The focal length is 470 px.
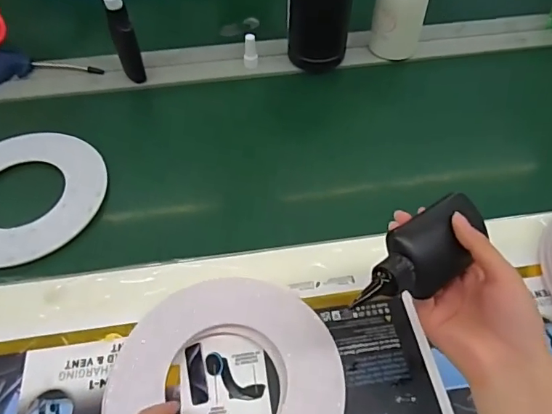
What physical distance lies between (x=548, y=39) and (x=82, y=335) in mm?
797

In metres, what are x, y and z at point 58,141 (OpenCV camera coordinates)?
(-0.267, -0.080, 0.575)

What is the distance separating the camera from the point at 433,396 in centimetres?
42.6

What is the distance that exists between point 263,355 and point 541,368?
0.744 ft

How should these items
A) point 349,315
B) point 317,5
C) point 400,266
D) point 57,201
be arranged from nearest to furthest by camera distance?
point 400,266
point 349,315
point 57,201
point 317,5

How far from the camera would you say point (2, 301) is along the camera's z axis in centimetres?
48.1

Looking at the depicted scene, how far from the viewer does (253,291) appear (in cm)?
48.5

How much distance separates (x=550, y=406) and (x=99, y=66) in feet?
2.218

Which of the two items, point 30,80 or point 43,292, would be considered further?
point 30,80

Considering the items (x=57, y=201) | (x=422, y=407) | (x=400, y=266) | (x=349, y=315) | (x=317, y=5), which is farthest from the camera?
(x=317, y=5)

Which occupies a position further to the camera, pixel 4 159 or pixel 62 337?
pixel 4 159

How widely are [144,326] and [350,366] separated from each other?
19.2 centimetres

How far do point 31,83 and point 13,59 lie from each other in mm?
51

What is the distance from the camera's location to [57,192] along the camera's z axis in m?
0.563

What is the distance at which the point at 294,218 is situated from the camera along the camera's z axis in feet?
3.823

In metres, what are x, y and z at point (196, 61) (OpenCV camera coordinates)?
(-0.117, -0.216, 0.687)

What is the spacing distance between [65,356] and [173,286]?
11.5cm

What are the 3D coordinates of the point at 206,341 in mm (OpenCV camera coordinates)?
(-65, 126, 455)

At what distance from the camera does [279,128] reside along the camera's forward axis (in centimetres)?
101.4

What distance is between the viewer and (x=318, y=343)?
432 mm

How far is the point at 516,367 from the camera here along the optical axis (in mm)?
327

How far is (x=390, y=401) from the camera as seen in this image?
0.422 m

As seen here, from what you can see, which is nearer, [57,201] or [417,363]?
[417,363]
